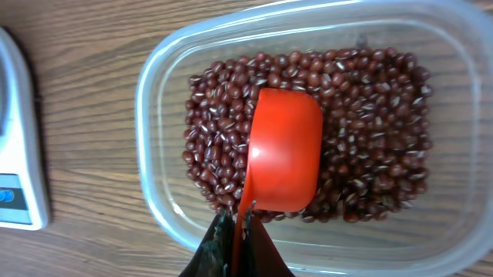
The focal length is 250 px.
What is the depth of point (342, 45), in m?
0.164
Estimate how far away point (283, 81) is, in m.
0.135
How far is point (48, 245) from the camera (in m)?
0.269
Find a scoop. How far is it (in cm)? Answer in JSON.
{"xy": [280, 187], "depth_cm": 10.1}
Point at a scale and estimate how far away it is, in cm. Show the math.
Location: (23, 193)
Opposite edges: (24, 59), (24, 228)
Span in pixels = 228 - 59 = 169 px
Physical span: about 17.2 cm
Depth = focal length * physical span / span in pixels = 250 * 17.2 / 169 = 25.4 cm
